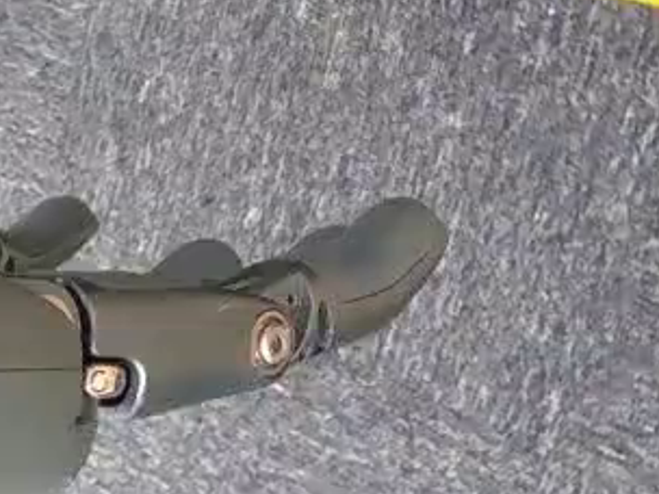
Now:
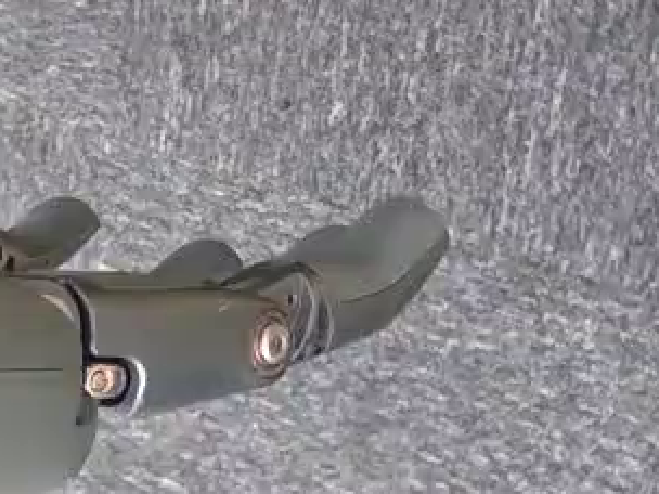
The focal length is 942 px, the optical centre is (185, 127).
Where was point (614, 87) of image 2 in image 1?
[499, 238]
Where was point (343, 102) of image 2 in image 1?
[258, 209]
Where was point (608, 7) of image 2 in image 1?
[502, 162]
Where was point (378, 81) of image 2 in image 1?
[292, 194]
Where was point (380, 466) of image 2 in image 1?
out of view
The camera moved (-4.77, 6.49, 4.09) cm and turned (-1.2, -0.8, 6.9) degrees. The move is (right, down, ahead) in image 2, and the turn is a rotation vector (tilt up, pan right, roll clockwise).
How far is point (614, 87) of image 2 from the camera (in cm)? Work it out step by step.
Same point in image 1: (499, 238)
Lens distortion: small
With the camera's turn undone = (499, 238) rotated by (1.2, 0.8, -6.9) degrees = (523, 179)
Parallax in y = 179 - 87 = 92 px
Pixels from centre = 179 - 127 = 52 px
Depth = (focal length · move down - pixels from centre · move ahead) / parallax = (942 · 6.49 - 52 · 4.09) / 92 = (6113.58 - 212.68) / 92 = 5900.9 / 92 = 64.1 cm
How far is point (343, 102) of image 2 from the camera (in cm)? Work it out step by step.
Same point in image 1: (258, 209)
Lens distortion: small
With the camera's turn undone = (258, 209) rotated by (1.2, 0.8, -6.9) degrees = (279, 179)
Parallax in y = 179 - 102 = 77 px
Pixels from centre = 179 - 127 = 52 px
Depth = (focal length · move down - pixels from centre · move ahead) / parallax = (942 · 6.49 - 52 · 4.09) / 77 = (6113.58 - 212.68) / 77 = 5900.9 / 77 = 76.6 cm
